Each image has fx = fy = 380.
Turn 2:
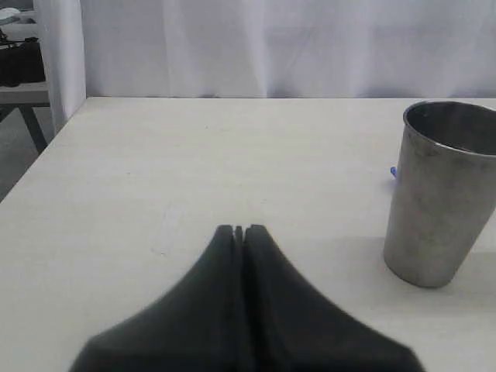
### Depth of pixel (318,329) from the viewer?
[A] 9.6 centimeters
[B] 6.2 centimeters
B

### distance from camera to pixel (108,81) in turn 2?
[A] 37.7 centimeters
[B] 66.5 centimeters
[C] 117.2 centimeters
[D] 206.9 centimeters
B

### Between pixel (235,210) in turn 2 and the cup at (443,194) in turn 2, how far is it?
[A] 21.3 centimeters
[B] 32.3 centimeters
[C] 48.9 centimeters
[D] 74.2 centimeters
A

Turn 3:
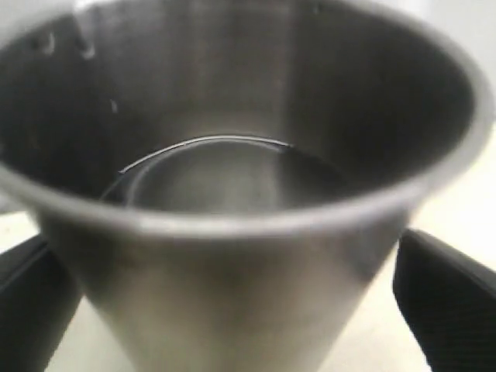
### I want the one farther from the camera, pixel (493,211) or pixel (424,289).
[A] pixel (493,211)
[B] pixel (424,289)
A

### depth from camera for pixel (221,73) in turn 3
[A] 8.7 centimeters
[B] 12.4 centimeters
B

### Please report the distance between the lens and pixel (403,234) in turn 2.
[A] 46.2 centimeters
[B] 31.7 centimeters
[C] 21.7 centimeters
B

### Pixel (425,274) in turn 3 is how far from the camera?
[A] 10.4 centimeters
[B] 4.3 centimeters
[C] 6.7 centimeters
A

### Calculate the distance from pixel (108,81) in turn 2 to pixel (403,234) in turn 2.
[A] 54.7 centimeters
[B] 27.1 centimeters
A

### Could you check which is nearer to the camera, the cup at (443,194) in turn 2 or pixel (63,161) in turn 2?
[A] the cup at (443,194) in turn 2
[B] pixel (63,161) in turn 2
A

